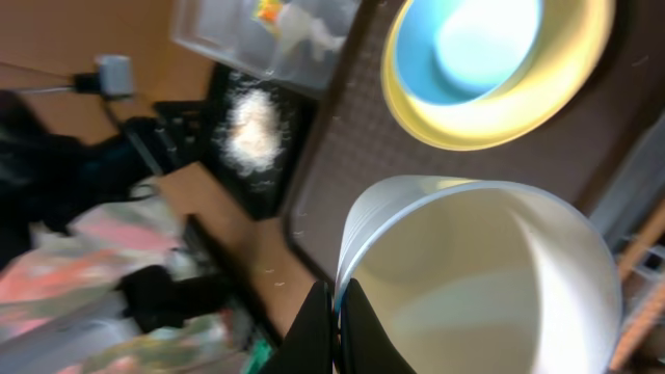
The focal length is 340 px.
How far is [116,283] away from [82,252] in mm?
676

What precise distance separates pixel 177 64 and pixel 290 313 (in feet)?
2.108

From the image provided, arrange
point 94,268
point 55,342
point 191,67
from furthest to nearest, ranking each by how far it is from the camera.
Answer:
point 94,268
point 191,67
point 55,342

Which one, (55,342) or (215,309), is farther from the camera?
(215,309)

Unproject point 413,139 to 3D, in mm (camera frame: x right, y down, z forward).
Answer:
(87, -47, 350)

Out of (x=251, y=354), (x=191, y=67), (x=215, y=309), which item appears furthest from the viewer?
(x=191, y=67)

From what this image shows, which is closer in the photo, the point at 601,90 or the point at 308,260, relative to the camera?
the point at 601,90

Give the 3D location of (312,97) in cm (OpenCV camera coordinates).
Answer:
(-2.2, -11.6, 44.3)

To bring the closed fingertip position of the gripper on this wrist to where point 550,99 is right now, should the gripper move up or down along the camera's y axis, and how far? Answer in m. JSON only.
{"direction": "up", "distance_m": 0.102}

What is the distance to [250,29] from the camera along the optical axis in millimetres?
554

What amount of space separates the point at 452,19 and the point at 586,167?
0.174m

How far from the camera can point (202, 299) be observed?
527mm

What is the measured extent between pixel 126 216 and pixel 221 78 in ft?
2.122

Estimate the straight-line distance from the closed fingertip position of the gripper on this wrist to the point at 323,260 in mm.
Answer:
343

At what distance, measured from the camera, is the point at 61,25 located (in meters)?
0.704

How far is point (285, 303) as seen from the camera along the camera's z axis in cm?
48.7

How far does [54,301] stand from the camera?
3.304 feet

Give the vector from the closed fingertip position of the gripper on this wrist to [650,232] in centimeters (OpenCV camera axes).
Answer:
(20.2, -0.6, 11.5)

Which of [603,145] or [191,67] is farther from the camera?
[191,67]

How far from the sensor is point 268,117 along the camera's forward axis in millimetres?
524

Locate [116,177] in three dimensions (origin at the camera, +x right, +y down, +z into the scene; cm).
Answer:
(-21.5, -0.8, 33.9)

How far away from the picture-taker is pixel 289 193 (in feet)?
1.524

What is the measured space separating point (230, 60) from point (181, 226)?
1.244ft

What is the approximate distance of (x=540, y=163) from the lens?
26.9cm

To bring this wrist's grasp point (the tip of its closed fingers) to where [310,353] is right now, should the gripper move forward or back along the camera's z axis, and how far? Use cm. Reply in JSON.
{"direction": "back", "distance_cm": 3.3}

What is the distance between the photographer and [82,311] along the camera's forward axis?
1.439 feet

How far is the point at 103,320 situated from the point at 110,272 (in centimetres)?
76.6
